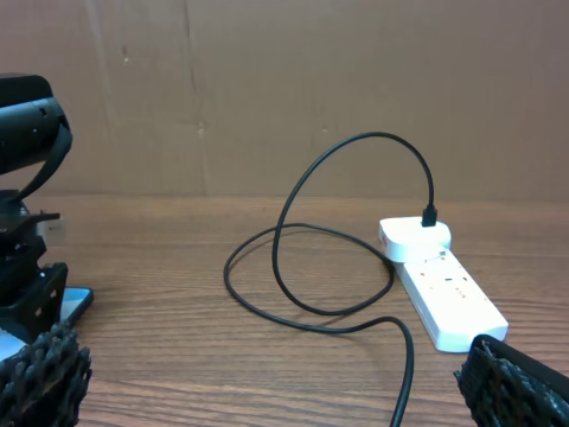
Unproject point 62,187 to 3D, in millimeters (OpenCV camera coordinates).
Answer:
(-388, -45, 665)

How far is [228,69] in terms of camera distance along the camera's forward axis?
1.834 ft

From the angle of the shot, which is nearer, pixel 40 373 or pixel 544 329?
pixel 40 373

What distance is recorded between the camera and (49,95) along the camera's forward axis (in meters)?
0.30

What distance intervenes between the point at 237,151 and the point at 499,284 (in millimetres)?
404

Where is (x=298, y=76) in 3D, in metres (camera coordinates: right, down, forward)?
(0.020, -0.198, 0.557)

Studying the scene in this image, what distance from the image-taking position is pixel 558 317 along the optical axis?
36.8 cm

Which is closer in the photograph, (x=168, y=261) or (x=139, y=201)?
(x=168, y=261)

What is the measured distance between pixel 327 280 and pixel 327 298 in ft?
0.10

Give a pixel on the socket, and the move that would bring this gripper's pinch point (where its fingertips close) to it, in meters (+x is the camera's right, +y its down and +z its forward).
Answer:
(445, 291), offset (0.153, 0.039, 0.270)

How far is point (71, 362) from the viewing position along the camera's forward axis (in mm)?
86

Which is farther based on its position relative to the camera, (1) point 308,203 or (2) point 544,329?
(1) point 308,203

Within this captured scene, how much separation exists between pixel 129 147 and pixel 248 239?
0.889 feet

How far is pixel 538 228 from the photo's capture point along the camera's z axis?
0.53 m

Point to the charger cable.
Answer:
(330, 230)

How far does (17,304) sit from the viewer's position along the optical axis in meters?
0.28

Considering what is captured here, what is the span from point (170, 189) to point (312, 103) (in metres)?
0.28

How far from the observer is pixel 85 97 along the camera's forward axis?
59.2 cm

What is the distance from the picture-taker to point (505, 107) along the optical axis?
553 mm
